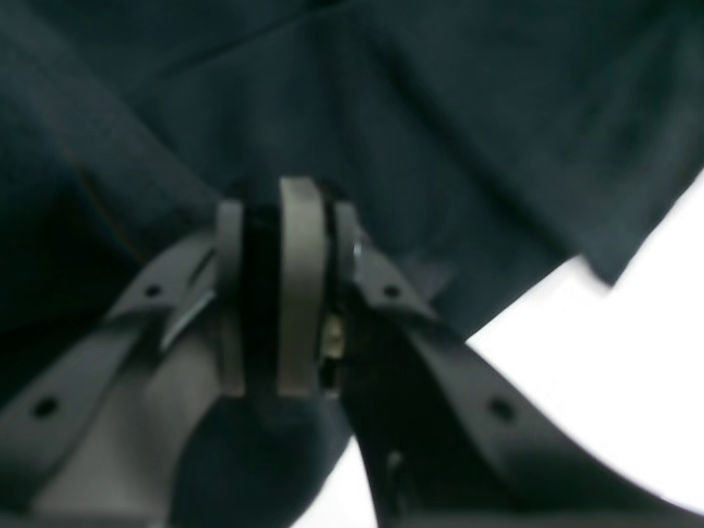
[request] How far from the camera would you say the surface at (304, 330) is?
[reply] ~0.098 m.
[request] i need the depth for the surface at (677, 291)
[reply] ~0.244 m.
[request] Please estimate how far the surface at (432, 148) lies from the surface at (507, 204).
[reply] ~0.038 m.
[request] Between the surface at (304, 330) and the surface at (677, 291), what's the distance?
[reply] ~0.211 m.
[request] How far does the surface at (233, 35) sit from the surface at (556, 305)?
[reply] ~0.164 m.
